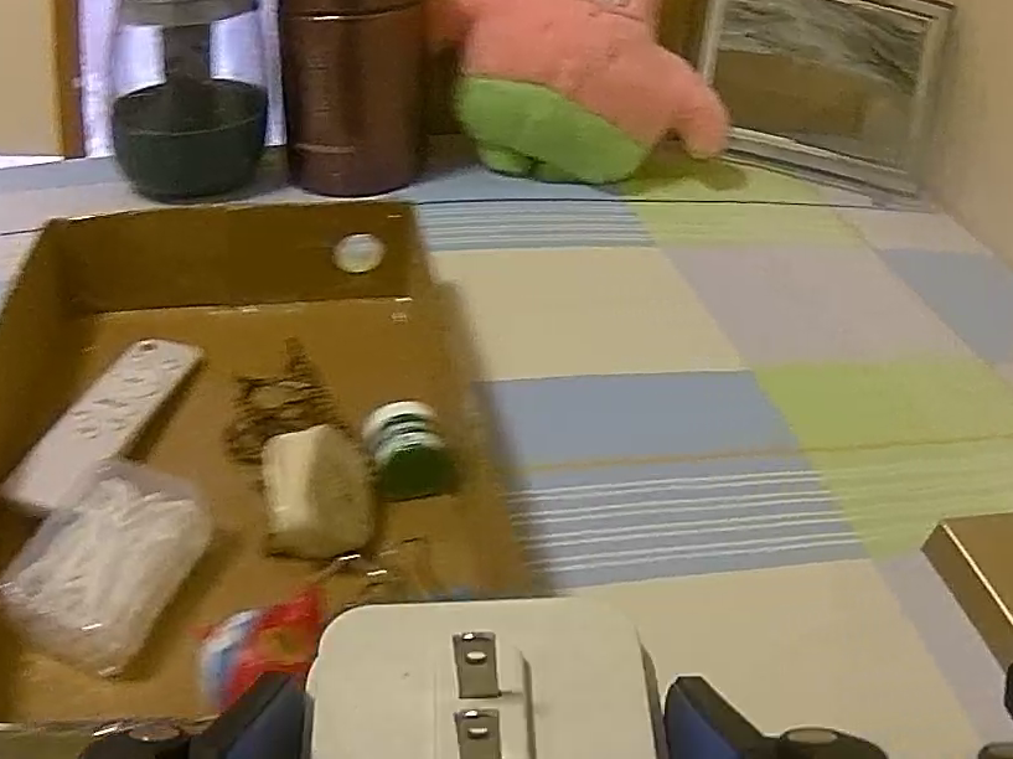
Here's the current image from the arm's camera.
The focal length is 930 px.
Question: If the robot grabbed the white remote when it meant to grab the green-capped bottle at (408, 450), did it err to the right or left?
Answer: Left.

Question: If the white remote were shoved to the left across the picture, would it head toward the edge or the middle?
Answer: The edge.

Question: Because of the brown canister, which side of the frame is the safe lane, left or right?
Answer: Right.

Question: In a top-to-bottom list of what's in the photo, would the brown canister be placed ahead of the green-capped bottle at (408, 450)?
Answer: Yes.

